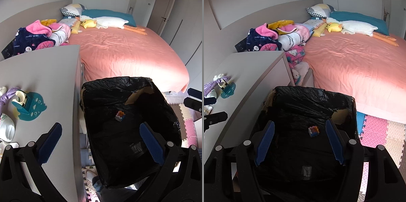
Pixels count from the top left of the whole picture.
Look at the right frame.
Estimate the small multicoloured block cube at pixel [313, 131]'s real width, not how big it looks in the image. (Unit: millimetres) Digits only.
47

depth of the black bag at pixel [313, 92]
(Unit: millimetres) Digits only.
385

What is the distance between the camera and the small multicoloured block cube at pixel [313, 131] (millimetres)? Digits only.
455

